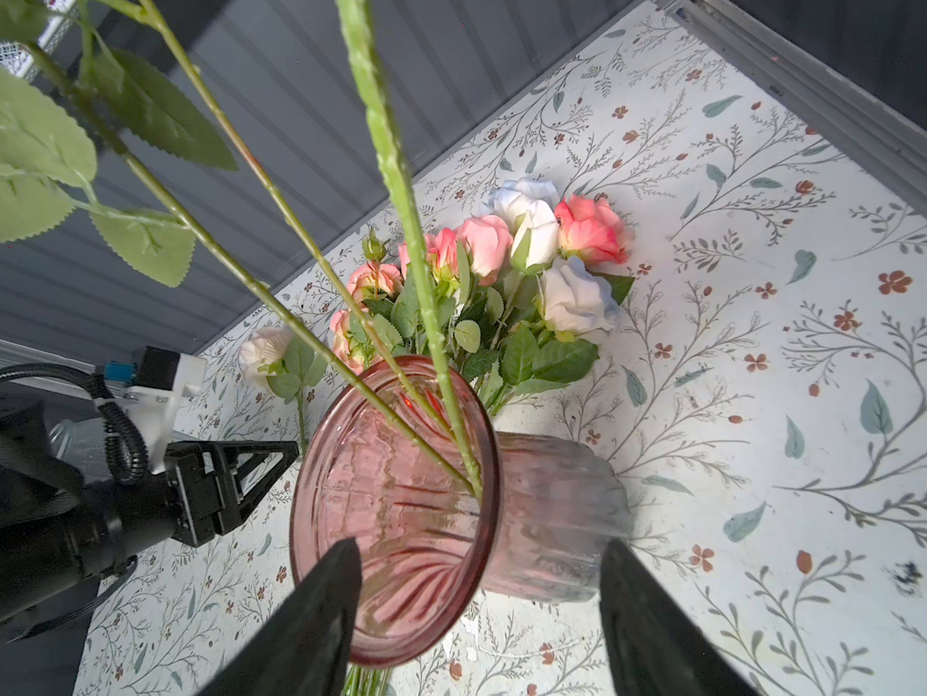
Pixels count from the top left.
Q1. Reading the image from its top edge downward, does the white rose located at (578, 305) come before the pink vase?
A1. yes

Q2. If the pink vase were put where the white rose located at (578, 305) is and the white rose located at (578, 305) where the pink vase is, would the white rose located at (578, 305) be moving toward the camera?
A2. yes

